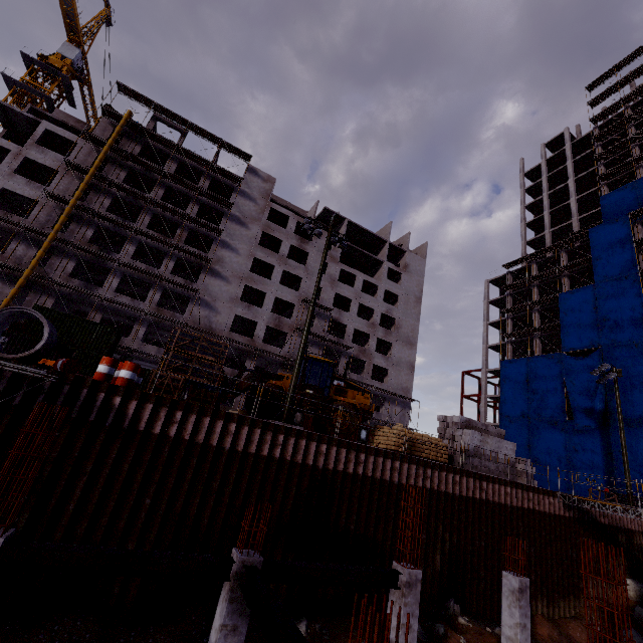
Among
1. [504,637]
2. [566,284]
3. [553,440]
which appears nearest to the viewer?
[504,637]

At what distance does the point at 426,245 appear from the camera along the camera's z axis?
5638cm

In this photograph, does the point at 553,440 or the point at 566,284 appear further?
the point at 566,284

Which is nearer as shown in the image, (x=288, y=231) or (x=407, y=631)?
(x=407, y=631)

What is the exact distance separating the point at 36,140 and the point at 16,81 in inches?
755

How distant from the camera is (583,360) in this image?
36.4 metres

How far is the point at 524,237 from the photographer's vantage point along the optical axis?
185 feet

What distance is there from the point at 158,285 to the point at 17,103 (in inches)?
1512

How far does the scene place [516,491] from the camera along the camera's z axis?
18.5 m

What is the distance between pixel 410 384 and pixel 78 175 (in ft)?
156

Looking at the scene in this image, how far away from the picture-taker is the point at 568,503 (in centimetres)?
1916

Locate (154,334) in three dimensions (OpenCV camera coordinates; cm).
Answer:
(-2101, 158, 4038)

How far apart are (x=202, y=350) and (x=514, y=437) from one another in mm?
41950

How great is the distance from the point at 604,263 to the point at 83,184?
57.5 meters

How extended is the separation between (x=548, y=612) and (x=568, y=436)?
77.0 feet

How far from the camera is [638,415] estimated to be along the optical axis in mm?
30828

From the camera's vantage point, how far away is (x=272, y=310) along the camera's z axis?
46844 mm

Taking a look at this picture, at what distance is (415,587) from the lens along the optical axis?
9.23m

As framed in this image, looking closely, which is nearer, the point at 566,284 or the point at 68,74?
the point at 566,284

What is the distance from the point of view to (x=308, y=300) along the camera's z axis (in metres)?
41.2

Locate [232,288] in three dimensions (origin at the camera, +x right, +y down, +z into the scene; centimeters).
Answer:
(-1059, -389, 3828)

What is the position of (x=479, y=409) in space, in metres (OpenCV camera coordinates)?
(26.07, 14.48, 52.97)

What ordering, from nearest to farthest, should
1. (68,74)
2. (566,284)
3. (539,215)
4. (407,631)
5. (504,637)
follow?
1. (407,631)
2. (504,637)
3. (566,284)
4. (68,74)
5. (539,215)
